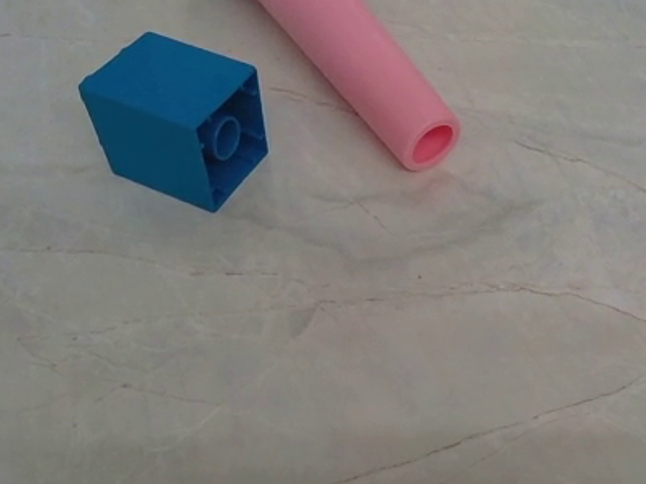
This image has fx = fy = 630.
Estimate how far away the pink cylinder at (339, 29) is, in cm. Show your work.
Physical size ≈ 2.6 cm
Edge pixels: (309, 60), (365, 4)
Size in the image = √((365 − 309)² + (60 − 4)²) = 79 px
Depth = focal length × physical size ÷ size in the image = 630 × 2.6 ÷ 79 = 20.7 cm
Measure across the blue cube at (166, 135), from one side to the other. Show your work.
Physical size ≈ 4.3 cm
Edge pixels: (147, 186), (200, 49)
Size in the image = √((200 − 147)² + (186 − 49)²) = 147 px
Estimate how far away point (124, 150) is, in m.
0.19
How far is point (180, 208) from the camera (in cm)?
19.2
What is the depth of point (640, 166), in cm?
21.5
